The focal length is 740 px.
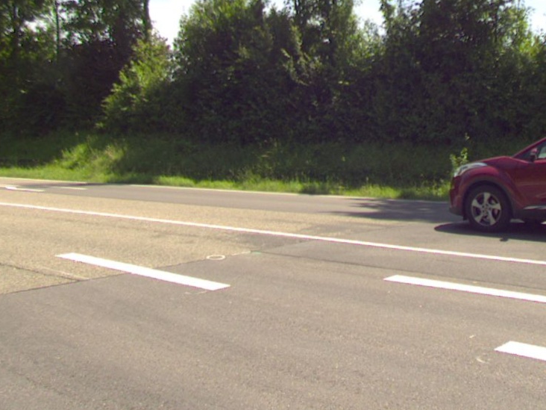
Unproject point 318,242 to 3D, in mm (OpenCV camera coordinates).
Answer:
(612, 474, 9972)

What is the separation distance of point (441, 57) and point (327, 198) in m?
6.66

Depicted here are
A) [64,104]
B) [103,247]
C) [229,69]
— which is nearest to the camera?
[103,247]

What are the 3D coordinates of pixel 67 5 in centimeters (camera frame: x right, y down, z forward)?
(-948, -897, 3438)

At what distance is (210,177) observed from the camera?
26.9 m

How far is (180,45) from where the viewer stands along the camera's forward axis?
30471 mm

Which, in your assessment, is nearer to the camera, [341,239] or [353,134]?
[341,239]

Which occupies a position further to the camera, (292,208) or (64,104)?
(64,104)

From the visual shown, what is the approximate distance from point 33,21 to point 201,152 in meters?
18.0

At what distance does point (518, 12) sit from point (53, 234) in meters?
16.6

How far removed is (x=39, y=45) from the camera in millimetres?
39420

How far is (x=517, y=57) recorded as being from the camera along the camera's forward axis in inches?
836

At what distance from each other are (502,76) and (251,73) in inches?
393

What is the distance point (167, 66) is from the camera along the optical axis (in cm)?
3127

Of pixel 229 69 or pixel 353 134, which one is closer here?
pixel 353 134

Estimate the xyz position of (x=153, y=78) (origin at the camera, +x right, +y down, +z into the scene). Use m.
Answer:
(-5.34, -5.51, 33.43)

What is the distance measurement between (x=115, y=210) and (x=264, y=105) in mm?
12730

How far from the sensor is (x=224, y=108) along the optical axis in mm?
28508

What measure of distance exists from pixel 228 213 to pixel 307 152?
1102 cm

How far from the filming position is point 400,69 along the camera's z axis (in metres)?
22.8

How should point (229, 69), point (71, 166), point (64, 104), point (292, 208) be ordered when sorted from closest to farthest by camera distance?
point (292, 208) < point (229, 69) < point (71, 166) < point (64, 104)

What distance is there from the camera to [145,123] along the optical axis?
3271 cm

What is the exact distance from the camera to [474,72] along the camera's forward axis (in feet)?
70.3
